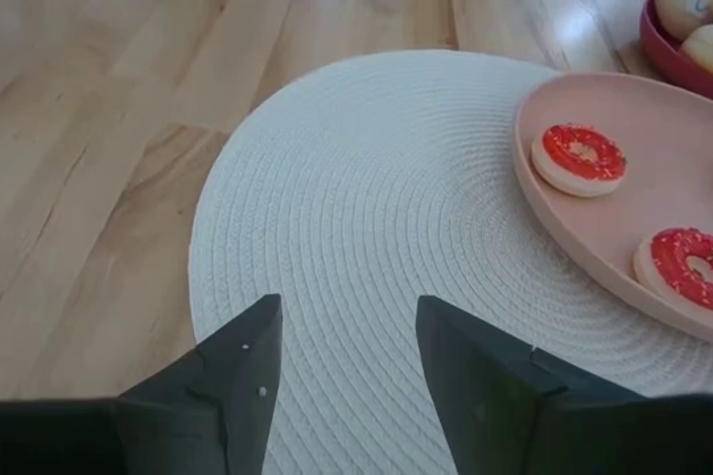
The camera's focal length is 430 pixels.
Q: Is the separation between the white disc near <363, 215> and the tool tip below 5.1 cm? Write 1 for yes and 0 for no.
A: 0
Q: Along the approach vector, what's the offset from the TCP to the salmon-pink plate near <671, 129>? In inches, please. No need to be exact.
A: 8 in
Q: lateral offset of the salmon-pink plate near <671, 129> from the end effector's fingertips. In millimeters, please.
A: 223 mm to the right
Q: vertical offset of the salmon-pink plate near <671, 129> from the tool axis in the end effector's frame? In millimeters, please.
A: 26 mm up
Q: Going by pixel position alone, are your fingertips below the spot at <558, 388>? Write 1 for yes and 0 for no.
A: 0
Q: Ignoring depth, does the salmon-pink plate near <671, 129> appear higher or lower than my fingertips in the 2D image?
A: higher
